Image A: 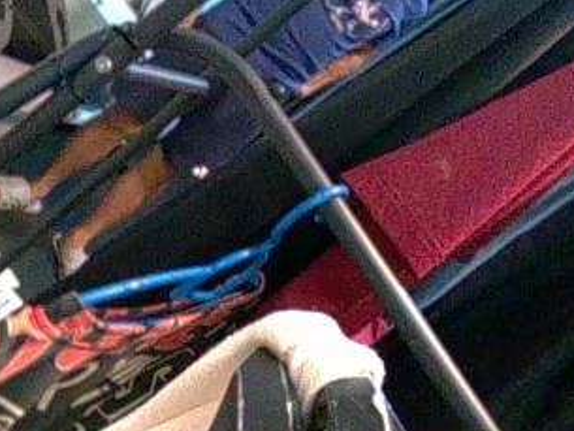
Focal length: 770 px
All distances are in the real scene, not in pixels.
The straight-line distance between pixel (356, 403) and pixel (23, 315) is thirty-eight centimetres.
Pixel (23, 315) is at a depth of forty-three centimetres.
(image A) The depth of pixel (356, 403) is nine centimetres.
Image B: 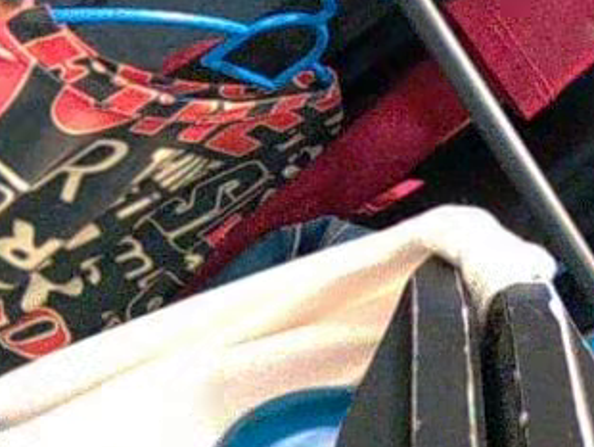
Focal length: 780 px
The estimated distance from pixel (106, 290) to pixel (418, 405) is forty-three centimetres.
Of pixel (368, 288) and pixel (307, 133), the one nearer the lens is pixel (368, 288).
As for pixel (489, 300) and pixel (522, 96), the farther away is pixel (522, 96).
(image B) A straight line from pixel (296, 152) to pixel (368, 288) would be forty-one centimetres long.
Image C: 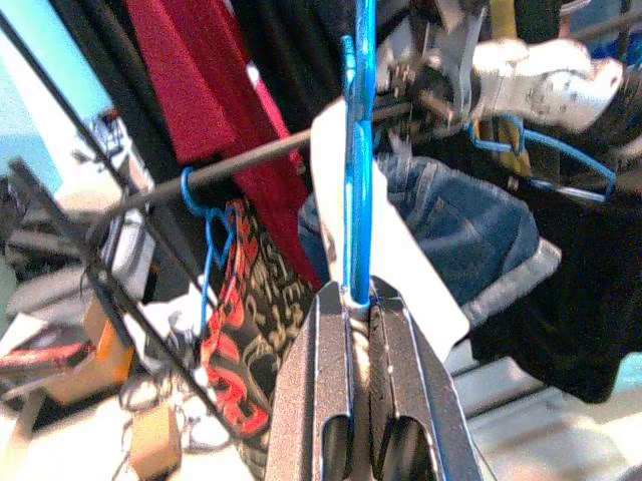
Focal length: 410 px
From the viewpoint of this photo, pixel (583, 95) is thirty-three centimetres away.
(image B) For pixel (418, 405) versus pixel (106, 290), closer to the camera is pixel (418, 405).
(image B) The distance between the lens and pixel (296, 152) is fifty-three centimetres.
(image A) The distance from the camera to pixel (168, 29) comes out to forty-nine centimetres.
